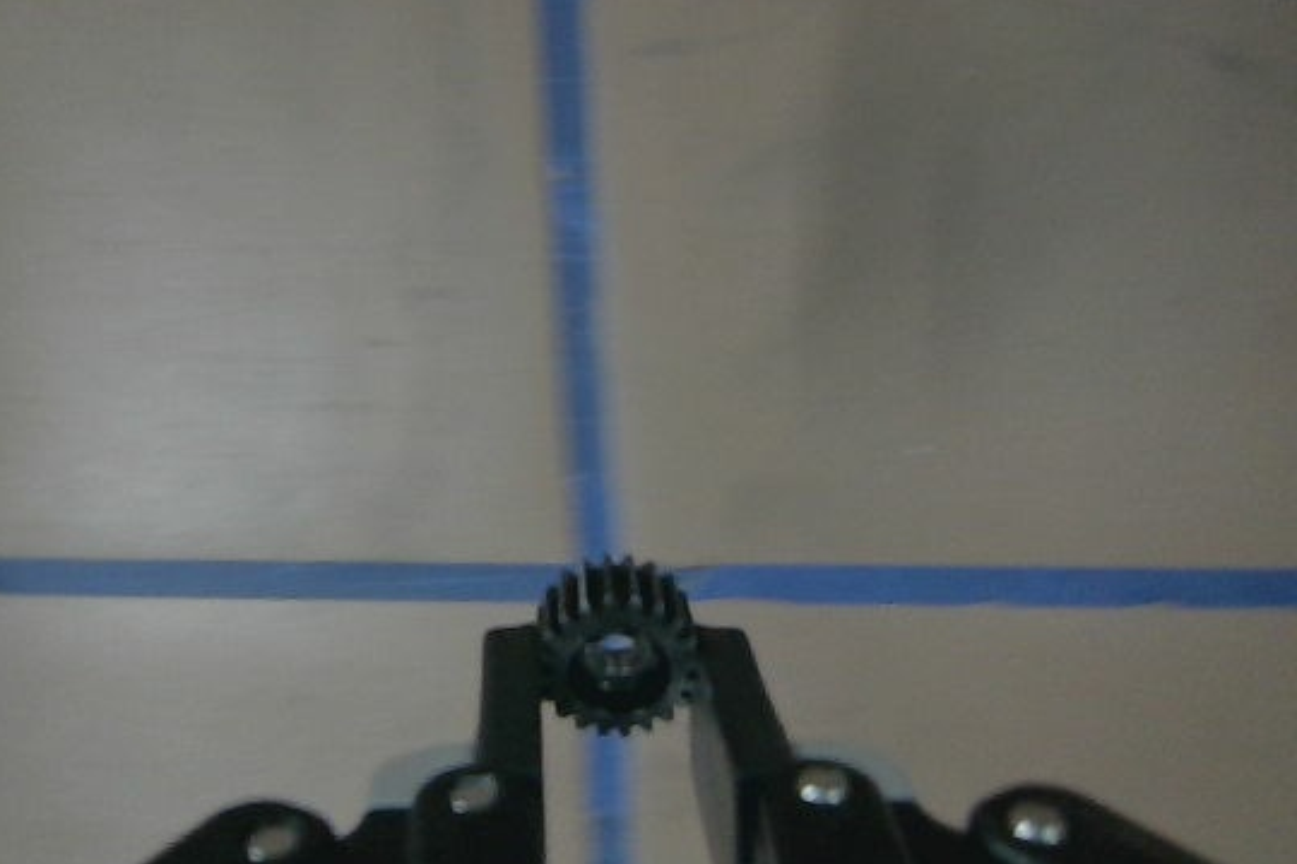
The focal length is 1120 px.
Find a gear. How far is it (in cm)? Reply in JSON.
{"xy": [614, 622], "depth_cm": 15.4}
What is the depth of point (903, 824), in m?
0.105
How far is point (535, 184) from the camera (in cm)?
23.6
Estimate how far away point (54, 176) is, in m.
0.244
